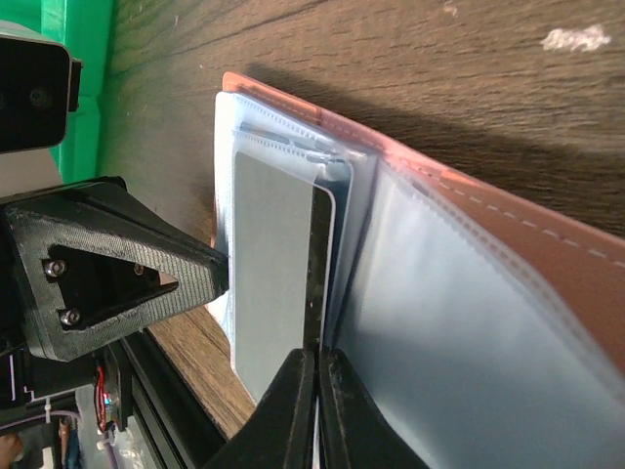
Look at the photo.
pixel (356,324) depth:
9.6cm
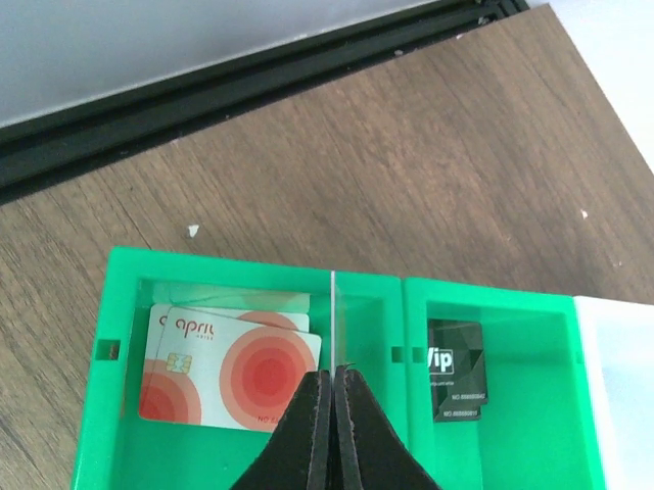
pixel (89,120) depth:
24.5cm
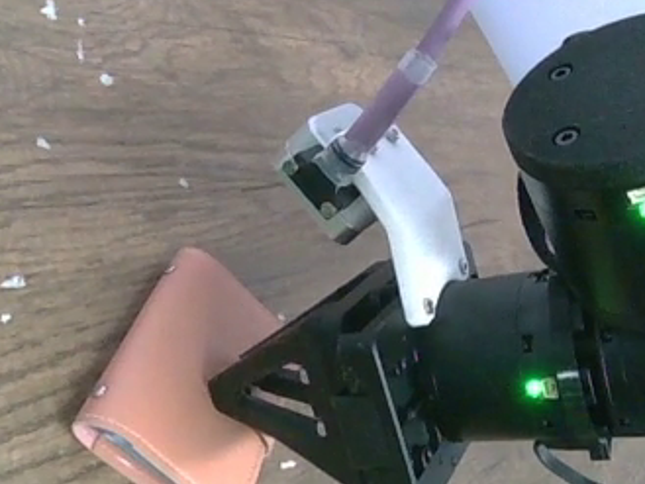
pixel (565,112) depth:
18.6cm
